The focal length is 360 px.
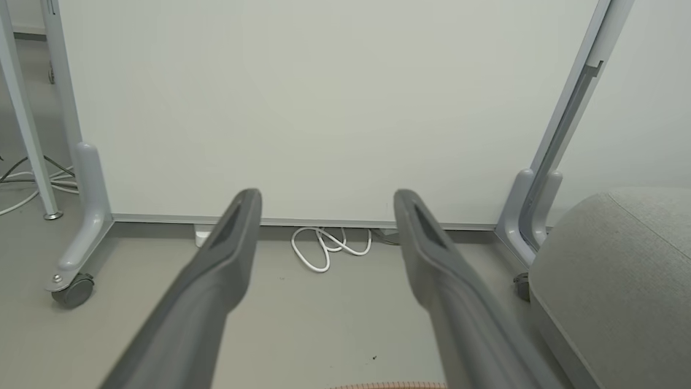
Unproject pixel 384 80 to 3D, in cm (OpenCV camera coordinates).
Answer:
(7.5, -22.0, 67.7)

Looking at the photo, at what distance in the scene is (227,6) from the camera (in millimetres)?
573

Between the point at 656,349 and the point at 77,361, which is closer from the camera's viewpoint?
the point at 656,349

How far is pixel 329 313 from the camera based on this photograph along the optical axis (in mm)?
709

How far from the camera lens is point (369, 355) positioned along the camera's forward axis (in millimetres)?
644

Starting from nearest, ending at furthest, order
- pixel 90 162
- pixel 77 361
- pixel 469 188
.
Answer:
pixel 77 361
pixel 90 162
pixel 469 188

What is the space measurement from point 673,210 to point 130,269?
94.9 cm

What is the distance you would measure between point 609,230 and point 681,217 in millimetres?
87

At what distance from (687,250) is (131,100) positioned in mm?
879

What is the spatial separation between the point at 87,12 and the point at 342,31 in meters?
0.424

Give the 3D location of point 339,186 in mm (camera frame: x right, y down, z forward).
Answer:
(-13, -18, 792)

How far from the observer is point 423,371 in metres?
0.631

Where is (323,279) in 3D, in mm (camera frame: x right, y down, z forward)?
(-47, 184, 781)

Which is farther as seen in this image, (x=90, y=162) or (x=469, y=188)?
(x=469, y=188)

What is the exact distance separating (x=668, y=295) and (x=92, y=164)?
37.08 inches

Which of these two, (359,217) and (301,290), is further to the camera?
(359,217)

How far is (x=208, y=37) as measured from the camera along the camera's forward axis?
0.594 meters

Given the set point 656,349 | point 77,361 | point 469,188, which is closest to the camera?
point 656,349

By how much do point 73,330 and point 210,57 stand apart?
52.6 centimetres

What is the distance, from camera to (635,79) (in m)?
0.745

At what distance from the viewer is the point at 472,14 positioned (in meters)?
0.634

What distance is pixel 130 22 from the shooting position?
565mm

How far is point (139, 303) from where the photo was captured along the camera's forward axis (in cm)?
66.5
